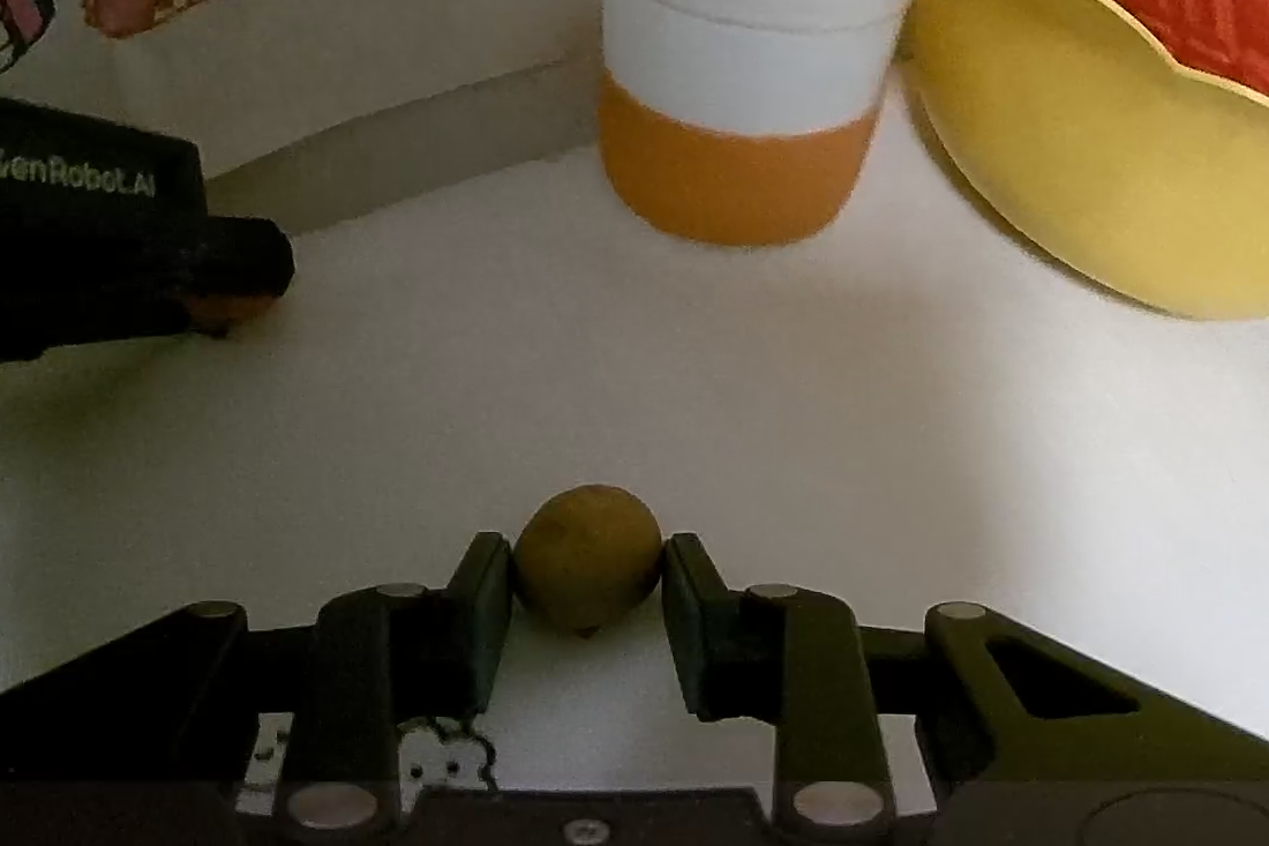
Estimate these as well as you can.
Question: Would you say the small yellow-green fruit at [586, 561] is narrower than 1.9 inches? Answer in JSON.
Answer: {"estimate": true}

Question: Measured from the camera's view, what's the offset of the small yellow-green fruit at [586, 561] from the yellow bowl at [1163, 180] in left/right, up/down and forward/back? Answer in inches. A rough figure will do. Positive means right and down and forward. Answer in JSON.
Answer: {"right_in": -6, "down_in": 3, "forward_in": -1}

